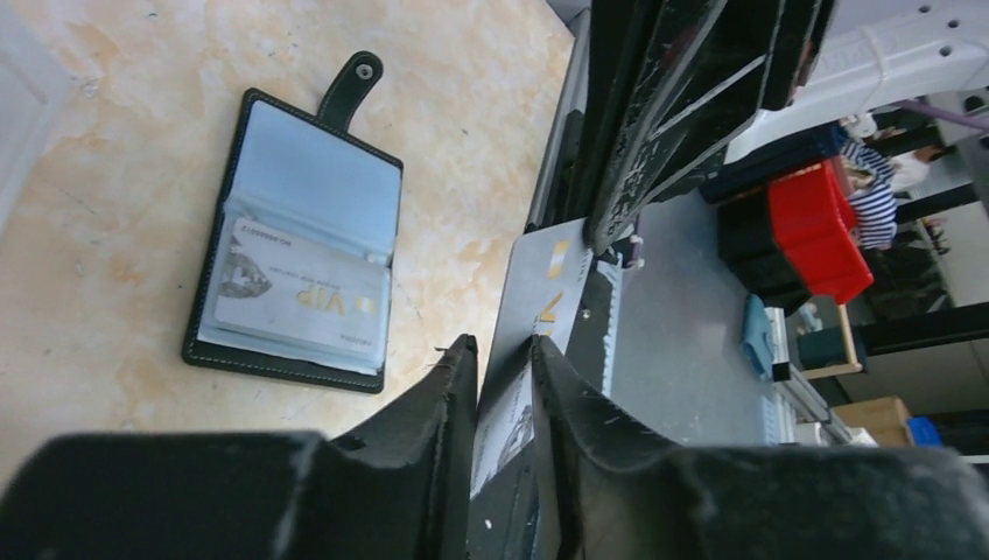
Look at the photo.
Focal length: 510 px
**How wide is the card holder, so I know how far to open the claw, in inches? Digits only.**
4.0

